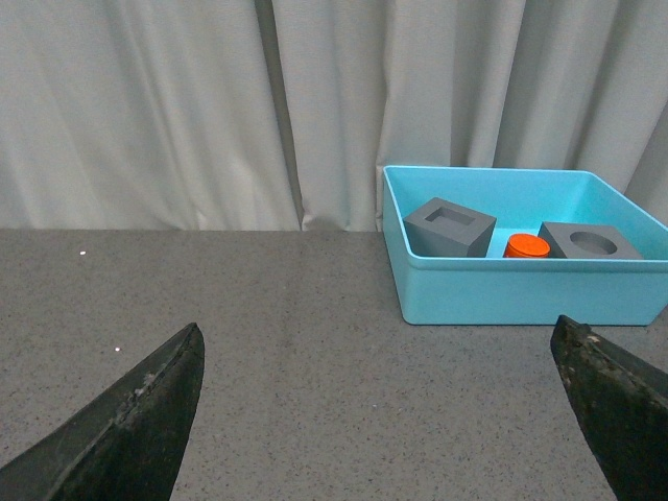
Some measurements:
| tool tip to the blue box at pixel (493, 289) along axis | 28.9 centimeters |
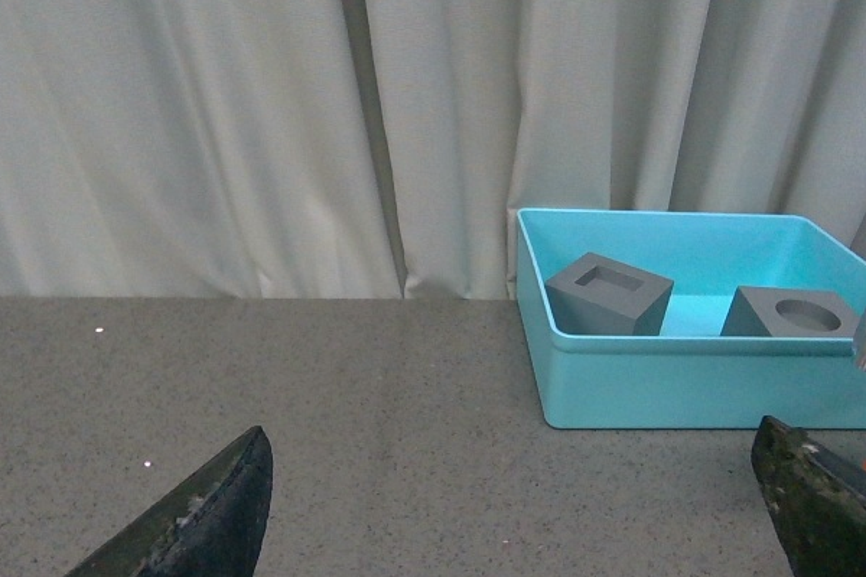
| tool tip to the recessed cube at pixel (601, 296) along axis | 37.0 centimeters |
